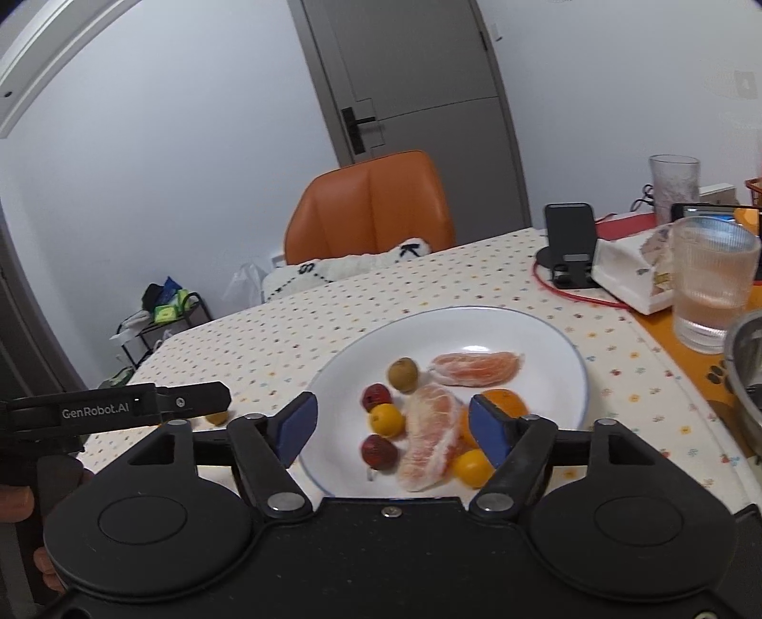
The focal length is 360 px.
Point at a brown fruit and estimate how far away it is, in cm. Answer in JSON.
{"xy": [403, 374], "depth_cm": 28.2}
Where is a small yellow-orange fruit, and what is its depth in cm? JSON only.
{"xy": [387, 419], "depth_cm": 24.3}
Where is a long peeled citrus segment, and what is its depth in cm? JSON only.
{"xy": [426, 440], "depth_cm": 21.9}
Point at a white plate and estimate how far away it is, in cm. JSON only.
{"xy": [547, 333], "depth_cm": 25.4}
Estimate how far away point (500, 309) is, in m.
0.295
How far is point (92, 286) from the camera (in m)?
1.765
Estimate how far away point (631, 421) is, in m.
0.196
